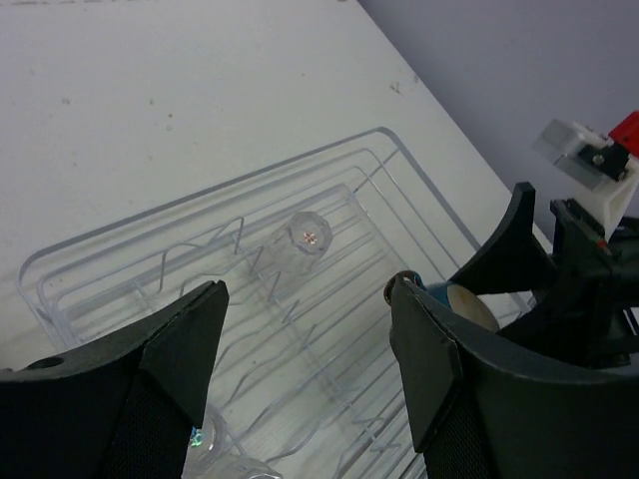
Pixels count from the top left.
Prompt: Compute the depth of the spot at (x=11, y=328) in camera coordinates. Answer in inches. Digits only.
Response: 12.2

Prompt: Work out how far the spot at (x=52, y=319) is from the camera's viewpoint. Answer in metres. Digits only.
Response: 0.326

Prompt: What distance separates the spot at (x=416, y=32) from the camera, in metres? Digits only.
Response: 0.806

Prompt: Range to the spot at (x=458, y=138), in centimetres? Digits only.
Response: 76.2

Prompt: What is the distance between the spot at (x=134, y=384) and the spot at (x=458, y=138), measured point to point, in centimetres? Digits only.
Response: 77.8

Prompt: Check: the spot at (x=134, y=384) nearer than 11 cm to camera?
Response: Yes.

